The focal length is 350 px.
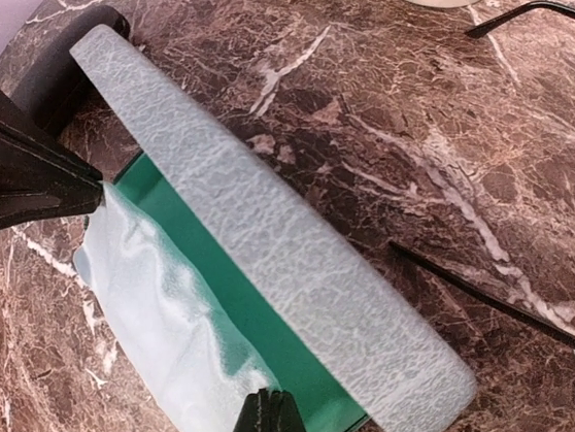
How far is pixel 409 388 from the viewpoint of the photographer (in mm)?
49

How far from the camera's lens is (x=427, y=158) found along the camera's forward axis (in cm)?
14.3

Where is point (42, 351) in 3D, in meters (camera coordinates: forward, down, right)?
(0.173, 0.084, -0.152)

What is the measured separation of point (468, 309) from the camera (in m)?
0.120

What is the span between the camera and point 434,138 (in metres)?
0.145

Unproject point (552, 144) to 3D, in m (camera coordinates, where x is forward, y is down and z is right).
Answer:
(0.127, -0.033, 0.120)

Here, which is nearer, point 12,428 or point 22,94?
point 12,428

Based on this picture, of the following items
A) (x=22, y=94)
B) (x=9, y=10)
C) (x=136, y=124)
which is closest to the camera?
(x=136, y=124)

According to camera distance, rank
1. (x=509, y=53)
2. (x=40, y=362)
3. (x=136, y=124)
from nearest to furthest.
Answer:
(x=136, y=124), (x=509, y=53), (x=40, y=362)

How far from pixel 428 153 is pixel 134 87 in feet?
0.387

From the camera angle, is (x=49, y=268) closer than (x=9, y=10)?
Yes

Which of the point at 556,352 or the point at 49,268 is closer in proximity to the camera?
the point at 556,352

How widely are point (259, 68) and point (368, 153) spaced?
8.1 cm

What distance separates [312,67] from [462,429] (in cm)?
18.0

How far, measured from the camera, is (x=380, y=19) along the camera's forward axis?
173mm

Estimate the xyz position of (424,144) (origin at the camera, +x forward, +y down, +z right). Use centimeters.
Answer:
(14.5, -3.1, 6.0)

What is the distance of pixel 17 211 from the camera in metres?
0.110

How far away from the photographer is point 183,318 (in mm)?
112

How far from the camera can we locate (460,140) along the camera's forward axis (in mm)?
141

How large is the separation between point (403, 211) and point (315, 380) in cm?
7.6

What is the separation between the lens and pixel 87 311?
17.0 cm

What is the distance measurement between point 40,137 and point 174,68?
0.402 feet

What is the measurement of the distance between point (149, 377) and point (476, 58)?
21.2 centimetres
